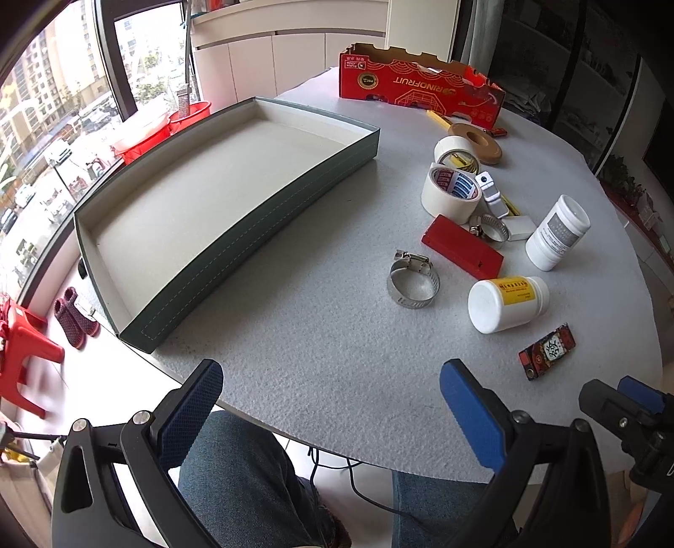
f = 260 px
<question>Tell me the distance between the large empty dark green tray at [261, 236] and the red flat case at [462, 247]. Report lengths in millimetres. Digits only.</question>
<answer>153</answer>
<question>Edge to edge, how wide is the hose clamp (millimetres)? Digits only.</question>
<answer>38</answer>
